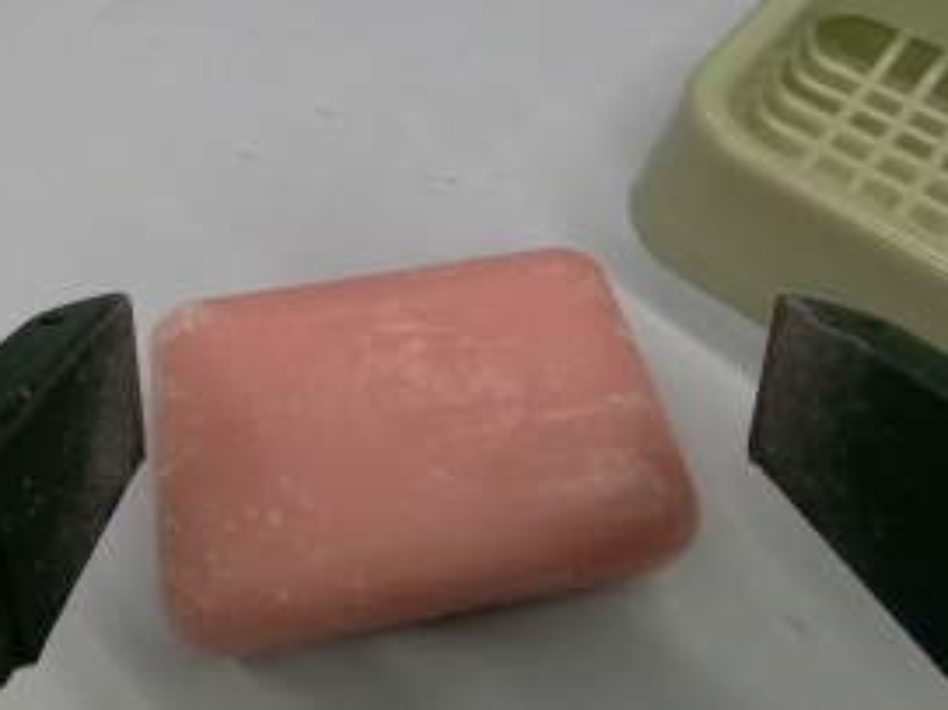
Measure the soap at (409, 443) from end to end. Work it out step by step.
Actual size ~ 7.4 cm
Edge pixels: (158, 489), (657, 398)
Size in pixels = sqrt((657 - 158)**2 + (489 - 398)**2) = 507 px
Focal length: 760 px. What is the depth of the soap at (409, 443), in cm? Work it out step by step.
Distance = focal length * actual size / size in pixels = 760 * 7.4 / 507 = 11.1 cm
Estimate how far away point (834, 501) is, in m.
0.083
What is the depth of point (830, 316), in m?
0.087
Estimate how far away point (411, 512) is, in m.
0.104
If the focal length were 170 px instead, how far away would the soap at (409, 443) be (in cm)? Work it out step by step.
Distance = focal length * actual size / size in pixels = 170 * 7.4 / 507 = 2.5 cm
